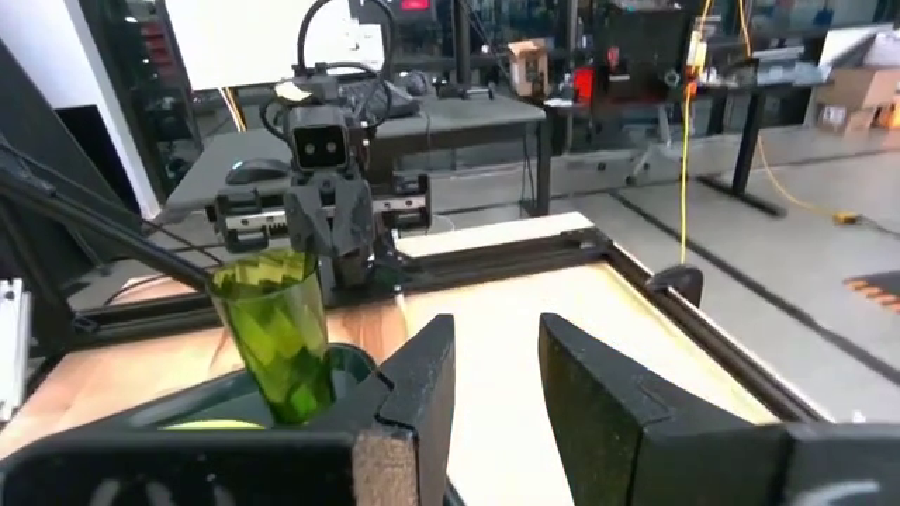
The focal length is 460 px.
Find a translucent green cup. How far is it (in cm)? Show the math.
Location: (279, 300)
Opposite edges: (237, 343), (326, 331)
Span in the image = √((326 - 237)² + (343 - 331)²) = 90 px
Physical span ≈ 7.3 cm
Distance from the camera = focal length × physical span / span in the image = 460 × 7.3 / 90 = 37.3 cm
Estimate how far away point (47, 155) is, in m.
2.366
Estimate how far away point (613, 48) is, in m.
2.017
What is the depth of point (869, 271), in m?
2.164
